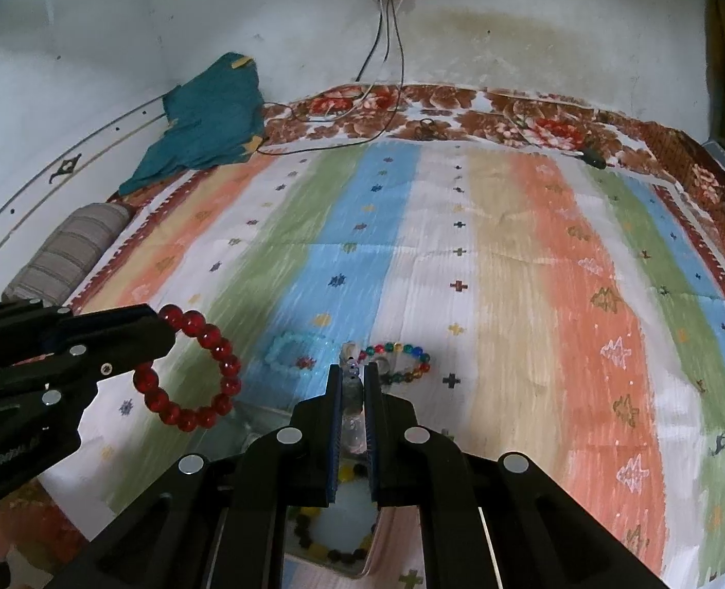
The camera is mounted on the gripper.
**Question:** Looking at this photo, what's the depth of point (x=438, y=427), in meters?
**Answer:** 0.237 meters, roughly.

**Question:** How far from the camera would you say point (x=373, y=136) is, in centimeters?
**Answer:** Depth: 72.2 centimeters.

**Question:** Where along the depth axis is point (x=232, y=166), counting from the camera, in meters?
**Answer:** It's roughly 0.714 meters from the lens.

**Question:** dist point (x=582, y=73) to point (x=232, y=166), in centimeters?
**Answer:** I'd say 107.6 centimeters.

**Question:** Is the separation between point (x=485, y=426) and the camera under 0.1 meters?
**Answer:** No.

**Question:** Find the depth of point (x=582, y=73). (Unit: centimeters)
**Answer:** Roughly 61.1 centimeters from the viewpoint.

